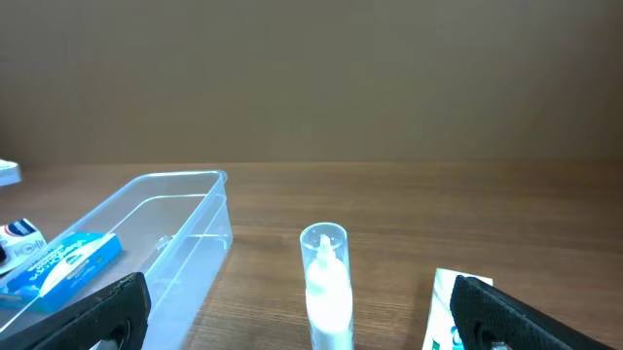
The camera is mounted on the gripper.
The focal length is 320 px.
In the photo, the container at <165, 215> is found to the left of the gripper.
Along the tool axis, the container at <165, 215> sits beyond the tool tip by 12 inches.
The forward offset of the bottle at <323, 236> from the gripper's fingertips along the gripper's axis is 3 inches.
